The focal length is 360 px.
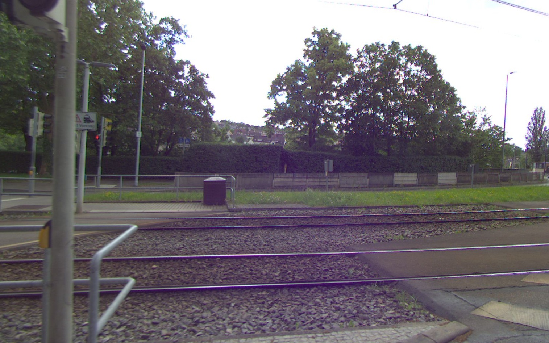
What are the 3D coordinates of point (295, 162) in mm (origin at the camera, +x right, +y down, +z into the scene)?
(1504, -645, 25533)

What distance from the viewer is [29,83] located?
20728 millimetres

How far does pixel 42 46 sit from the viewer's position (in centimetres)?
227

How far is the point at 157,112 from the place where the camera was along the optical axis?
2474 cm

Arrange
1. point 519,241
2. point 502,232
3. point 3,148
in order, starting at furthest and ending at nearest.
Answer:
point 3,148
point 502,232
point 519,241

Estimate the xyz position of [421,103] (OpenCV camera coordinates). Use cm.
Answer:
(1018, -449, 2406)

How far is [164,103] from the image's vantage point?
30921 millimetres

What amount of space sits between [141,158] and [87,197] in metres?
14.1

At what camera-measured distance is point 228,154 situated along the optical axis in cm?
2520

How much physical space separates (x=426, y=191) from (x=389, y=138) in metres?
12.4

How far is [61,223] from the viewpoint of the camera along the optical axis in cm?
790

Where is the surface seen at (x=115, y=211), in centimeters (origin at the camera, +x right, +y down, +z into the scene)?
(-425, 103, 984)

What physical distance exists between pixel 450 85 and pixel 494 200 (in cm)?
1518

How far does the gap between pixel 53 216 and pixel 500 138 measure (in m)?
37.1

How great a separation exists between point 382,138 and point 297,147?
6.02 metres

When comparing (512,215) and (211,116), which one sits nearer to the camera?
(512,215)

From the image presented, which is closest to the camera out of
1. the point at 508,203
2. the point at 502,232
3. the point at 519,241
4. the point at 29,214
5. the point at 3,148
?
the point at 519,241

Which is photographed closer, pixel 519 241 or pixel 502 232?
pixel 519 241

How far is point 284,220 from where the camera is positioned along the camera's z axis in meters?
8.53

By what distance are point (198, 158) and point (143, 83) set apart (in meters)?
6.15

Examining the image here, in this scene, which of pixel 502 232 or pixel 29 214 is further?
pixel 29 214

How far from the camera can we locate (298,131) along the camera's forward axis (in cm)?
3271

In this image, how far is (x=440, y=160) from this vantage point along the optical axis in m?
28.1
